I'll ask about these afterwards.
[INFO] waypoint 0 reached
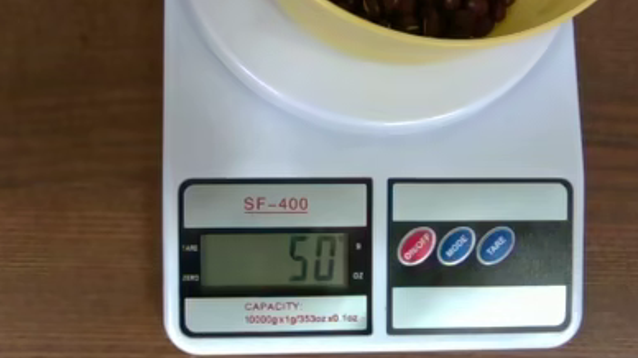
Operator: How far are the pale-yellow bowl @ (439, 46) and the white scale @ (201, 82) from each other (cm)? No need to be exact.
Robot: 9
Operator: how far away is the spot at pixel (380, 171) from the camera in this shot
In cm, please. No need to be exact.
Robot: 20
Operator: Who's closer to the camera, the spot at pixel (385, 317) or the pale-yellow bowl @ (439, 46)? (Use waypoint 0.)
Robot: pale-yellow bowl @ (439, 46)
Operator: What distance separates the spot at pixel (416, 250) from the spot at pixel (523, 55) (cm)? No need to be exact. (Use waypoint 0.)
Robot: 8
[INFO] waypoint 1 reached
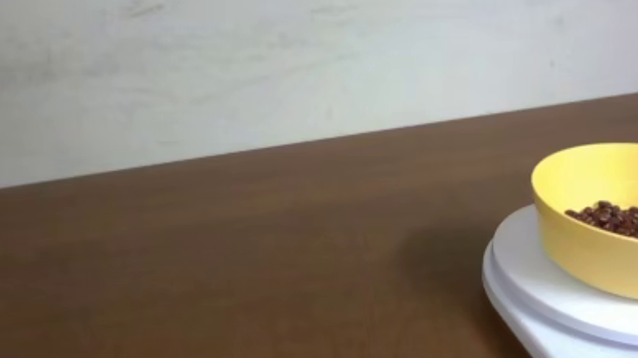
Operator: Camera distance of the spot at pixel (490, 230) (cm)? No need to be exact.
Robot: 44
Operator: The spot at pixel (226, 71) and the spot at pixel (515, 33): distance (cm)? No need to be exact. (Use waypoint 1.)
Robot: 32
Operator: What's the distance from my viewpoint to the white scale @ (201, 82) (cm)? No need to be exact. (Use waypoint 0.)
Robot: 19
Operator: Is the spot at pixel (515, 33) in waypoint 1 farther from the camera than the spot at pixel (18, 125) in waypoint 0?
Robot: yes
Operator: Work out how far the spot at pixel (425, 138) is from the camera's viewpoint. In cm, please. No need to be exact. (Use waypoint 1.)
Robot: 62
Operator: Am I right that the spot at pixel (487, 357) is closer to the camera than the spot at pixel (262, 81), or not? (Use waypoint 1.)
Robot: yes
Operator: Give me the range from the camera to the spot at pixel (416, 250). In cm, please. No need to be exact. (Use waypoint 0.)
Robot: 20
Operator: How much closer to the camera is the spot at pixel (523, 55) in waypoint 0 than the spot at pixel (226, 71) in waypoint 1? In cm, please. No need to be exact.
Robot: 39
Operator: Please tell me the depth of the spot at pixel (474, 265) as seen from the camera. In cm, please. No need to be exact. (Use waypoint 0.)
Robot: 20
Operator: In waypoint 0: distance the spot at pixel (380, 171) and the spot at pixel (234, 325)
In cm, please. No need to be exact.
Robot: 8
